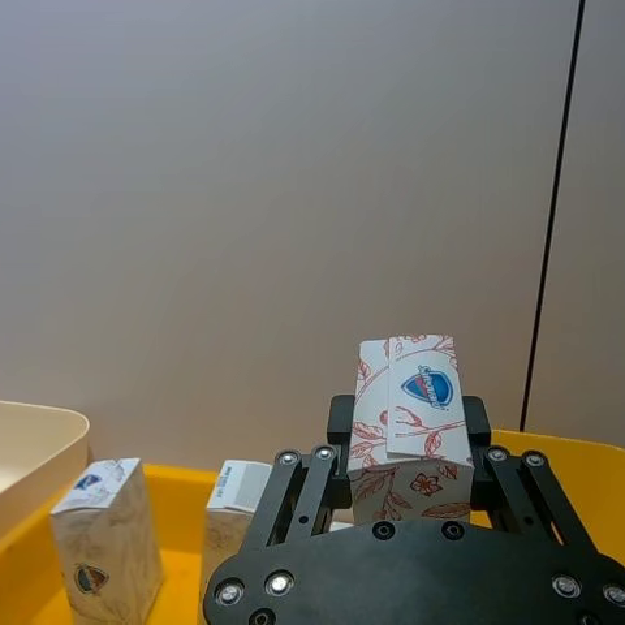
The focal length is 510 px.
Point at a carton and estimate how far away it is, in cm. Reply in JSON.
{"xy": [103, 524], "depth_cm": 30.7}
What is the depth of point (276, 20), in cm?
39.8
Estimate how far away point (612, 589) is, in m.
0.108
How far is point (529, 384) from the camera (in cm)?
44.4
